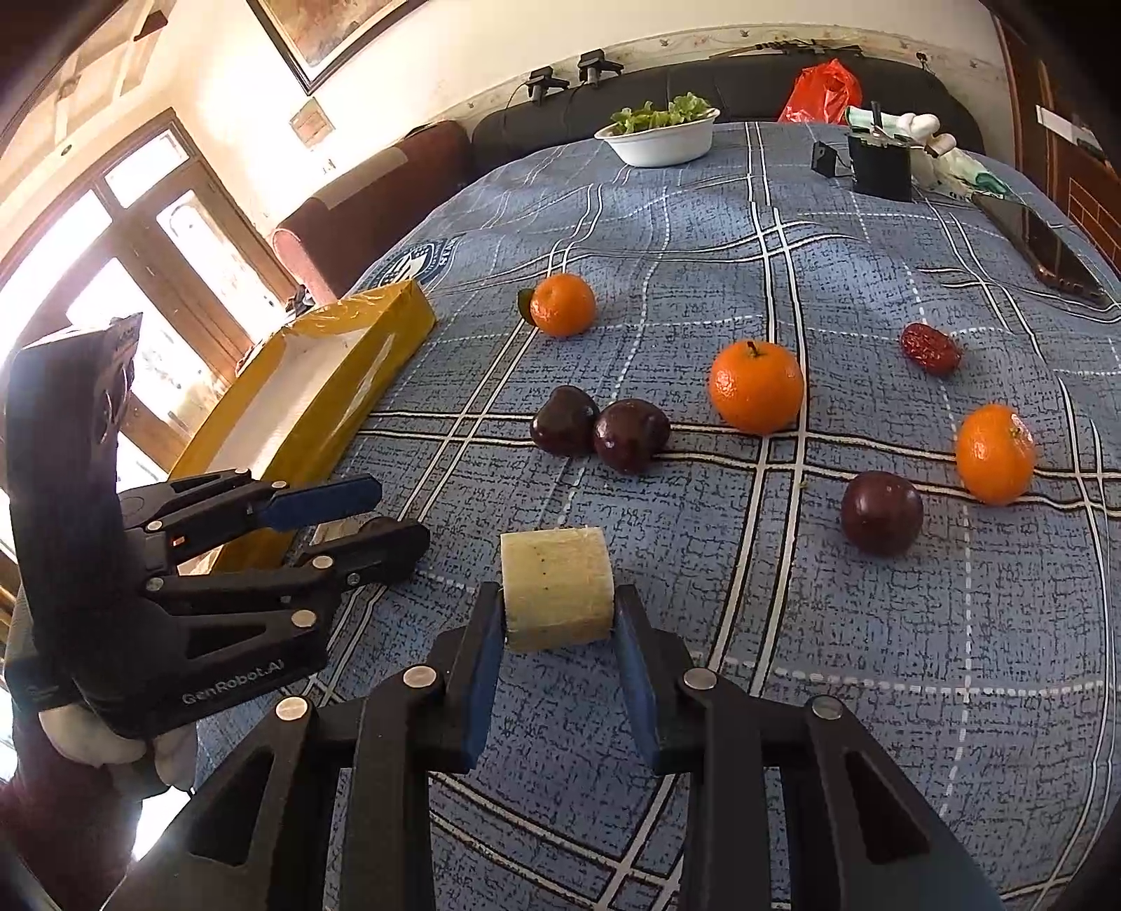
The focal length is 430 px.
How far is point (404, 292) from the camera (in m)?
0.28
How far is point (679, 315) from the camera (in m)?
0.21
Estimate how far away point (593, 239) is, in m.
0.30
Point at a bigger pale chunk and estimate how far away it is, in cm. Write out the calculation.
Location: (558, 586)
Opposite edges: (554, 529), (562, 647)
Apparent span = √((562 − 554)² + (647 − 529)²) = 118 px
Physical span ≈ 3.4 cm
Depth = focal length × physical span / apparent span = 430 × 3.4 / 118 = 12.4 cm
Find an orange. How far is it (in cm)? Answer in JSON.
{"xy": [757, 384], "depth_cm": 13.8}
